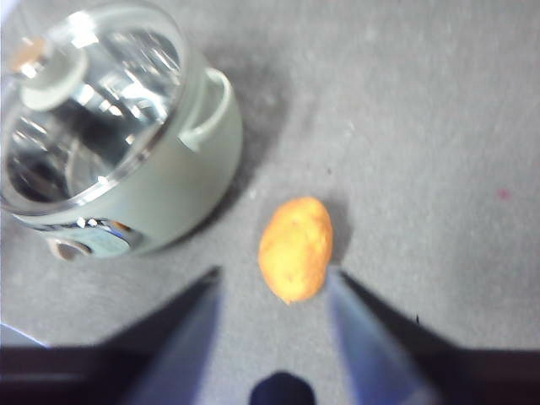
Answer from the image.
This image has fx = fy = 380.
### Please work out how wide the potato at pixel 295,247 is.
2.6 in

